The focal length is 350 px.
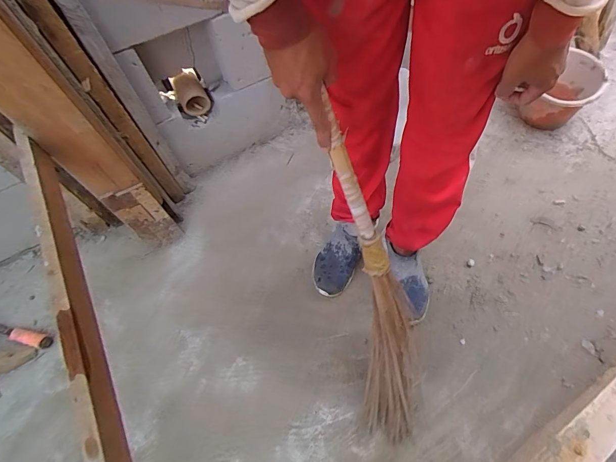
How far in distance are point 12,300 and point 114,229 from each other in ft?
0.97

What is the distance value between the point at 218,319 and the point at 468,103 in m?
0.74

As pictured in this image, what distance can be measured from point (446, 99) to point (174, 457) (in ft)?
2.90

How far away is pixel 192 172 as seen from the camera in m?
1.08

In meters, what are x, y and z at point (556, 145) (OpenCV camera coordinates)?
(0.787, -0.273, 1.065)

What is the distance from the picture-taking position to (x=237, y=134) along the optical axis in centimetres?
109.6

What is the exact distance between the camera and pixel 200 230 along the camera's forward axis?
1.04 meters

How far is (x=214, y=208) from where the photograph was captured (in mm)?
1074

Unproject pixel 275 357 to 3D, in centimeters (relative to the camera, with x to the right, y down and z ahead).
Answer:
(-7.4, 30.3, 85.4)

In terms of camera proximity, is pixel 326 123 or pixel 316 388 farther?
pixel 316 388

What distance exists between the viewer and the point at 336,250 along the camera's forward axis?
918 millimetres

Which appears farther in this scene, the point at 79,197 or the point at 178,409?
the point at 79,197

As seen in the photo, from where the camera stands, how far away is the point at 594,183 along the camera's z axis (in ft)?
3.26

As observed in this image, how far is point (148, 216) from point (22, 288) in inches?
16.55

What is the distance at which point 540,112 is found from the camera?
3.412 feet

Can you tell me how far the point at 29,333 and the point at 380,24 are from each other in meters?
1.04

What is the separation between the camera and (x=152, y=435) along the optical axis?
80.7cm

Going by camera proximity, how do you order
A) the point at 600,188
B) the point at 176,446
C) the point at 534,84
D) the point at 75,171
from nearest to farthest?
the point at 534,84
the point at 75,171
the point at 176,446
the point at 600,188

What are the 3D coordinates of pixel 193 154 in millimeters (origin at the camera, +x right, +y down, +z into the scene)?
(-327, -222, 1051)

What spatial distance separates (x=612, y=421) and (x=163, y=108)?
3.349 feet

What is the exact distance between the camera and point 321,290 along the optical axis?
89.0 centimetres

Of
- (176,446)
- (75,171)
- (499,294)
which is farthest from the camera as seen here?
(499,294)

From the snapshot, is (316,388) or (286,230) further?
(286,230)
